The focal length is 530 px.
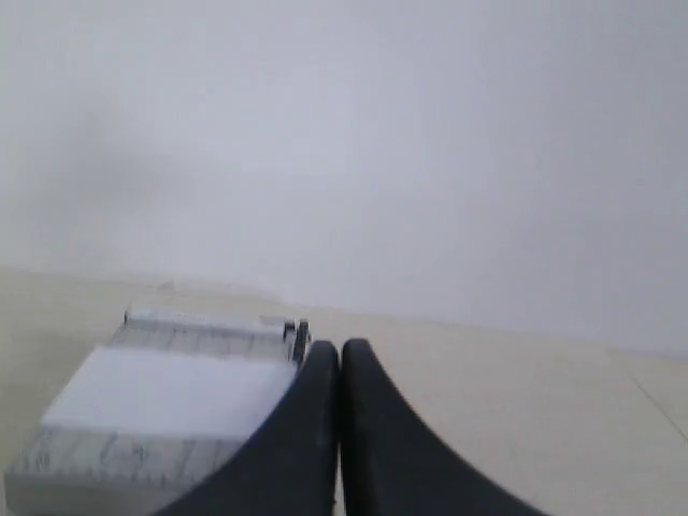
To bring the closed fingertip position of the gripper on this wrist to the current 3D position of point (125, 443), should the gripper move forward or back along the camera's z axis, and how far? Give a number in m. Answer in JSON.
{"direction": "forward", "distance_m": 0.271}

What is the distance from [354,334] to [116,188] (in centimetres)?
35.6

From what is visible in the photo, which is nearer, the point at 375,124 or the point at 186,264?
the point at 375,124

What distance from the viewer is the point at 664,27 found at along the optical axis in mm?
593

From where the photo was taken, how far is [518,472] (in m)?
0.47

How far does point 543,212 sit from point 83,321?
0.57 meters

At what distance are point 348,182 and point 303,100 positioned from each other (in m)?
0.11

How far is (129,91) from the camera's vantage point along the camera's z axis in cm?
64.1

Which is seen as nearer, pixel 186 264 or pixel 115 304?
pixel 115 304

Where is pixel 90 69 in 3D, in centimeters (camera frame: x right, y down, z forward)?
(-29.8, -19.5, 63.4)

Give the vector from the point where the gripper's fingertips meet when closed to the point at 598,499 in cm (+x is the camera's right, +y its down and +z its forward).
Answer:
(21.4, 18.9, 32.6)

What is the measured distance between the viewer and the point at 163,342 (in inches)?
20.63

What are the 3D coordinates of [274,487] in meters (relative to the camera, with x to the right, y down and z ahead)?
(-0.008, 0.030, 0.064)

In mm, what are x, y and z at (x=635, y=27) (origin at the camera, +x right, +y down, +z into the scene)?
(326, -230, 594)

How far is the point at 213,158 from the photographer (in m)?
0.66

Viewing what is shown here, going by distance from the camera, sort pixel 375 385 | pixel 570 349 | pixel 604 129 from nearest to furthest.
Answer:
pixel 375 385
pixel 604 129
pixel 570 349

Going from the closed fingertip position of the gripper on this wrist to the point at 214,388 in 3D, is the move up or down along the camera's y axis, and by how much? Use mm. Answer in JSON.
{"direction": "down", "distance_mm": 103}

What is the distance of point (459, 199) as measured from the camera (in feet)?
2.19

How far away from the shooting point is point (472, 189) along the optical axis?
664 millimetres

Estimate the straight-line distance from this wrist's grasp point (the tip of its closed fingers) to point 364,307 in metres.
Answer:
0.61

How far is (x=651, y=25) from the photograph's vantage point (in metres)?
0.59

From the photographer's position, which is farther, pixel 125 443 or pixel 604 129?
pixel 604 129

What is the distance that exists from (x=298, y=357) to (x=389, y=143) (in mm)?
283

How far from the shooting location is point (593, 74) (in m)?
0.61

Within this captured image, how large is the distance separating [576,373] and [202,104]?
55.4 cm

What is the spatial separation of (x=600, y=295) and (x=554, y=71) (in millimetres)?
299

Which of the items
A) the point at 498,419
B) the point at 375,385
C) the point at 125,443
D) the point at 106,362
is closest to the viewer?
the point at 375,385
